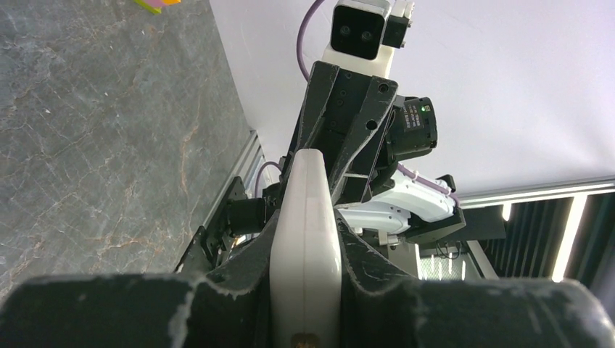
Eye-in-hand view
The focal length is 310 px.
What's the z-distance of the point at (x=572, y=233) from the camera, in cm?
Somewhere near 285.2 centimeters.
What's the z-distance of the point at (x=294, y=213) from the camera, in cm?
It's roughly 8.4 centimeters from the lens.
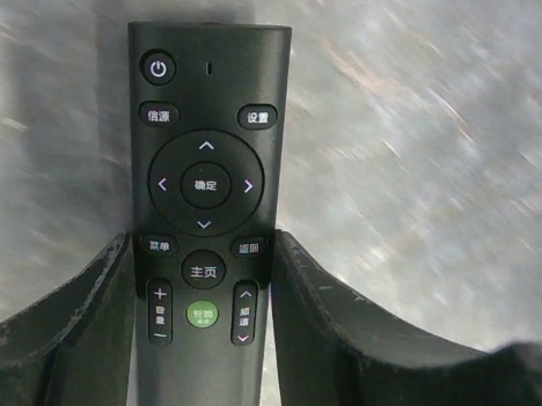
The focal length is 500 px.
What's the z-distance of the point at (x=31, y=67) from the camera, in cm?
Somewhere near 11.8 centimeters.
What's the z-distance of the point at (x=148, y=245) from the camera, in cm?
It's roughly 13.0 centimeters from the lens.
